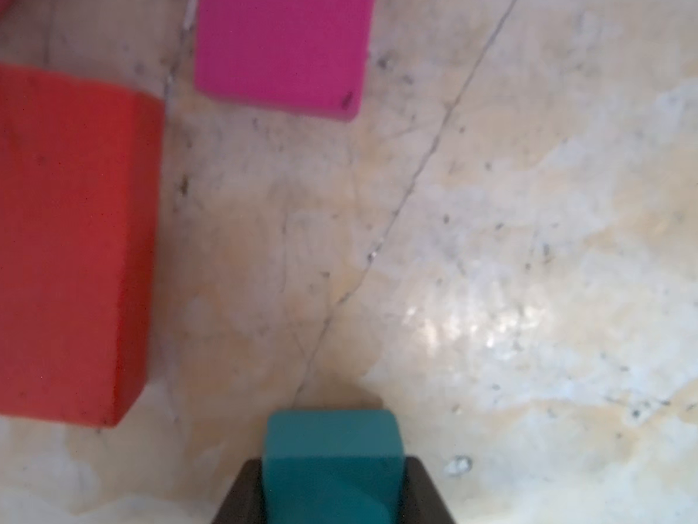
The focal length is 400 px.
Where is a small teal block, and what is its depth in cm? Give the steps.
Location: (332, 466)
Endpoints: (264, 494), (400, 493)
Size in the image = √((400 − 264)² + (494 − 493)²) = 136 px
Physical size ≈ 2.8 cm
Depth = focal length × physical size ÷ size in the image = 400 × 2.8 ÷ 136 = 8.2 cm
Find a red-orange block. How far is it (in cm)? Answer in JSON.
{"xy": [55, 138], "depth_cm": 6.6}
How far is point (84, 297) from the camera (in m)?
0.071
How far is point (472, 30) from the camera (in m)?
0.080
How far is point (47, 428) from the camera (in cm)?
9.3
